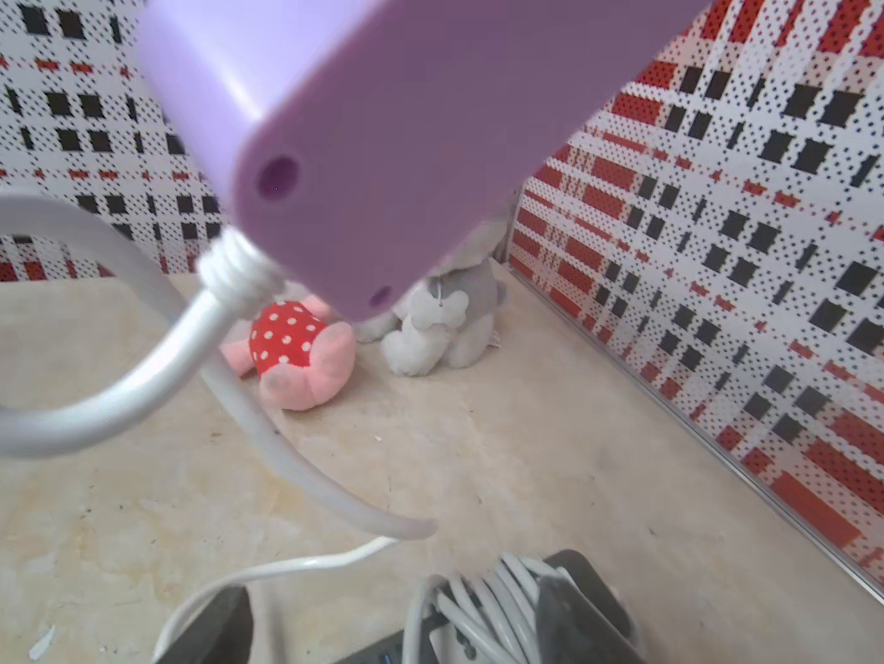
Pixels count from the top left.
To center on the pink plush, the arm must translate left.
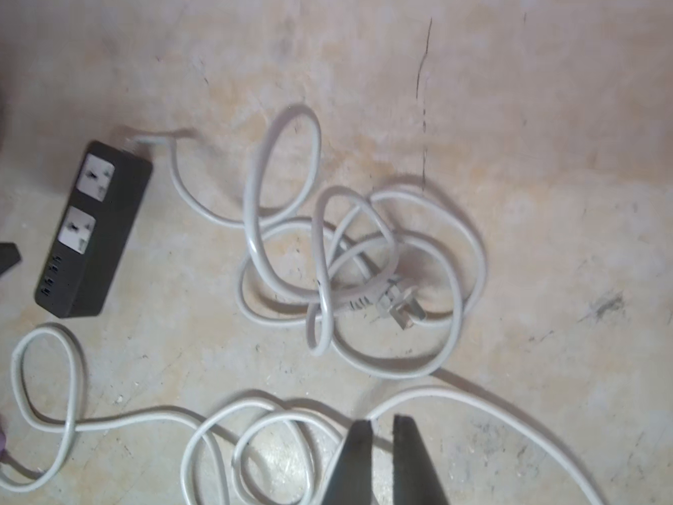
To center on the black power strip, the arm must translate left.
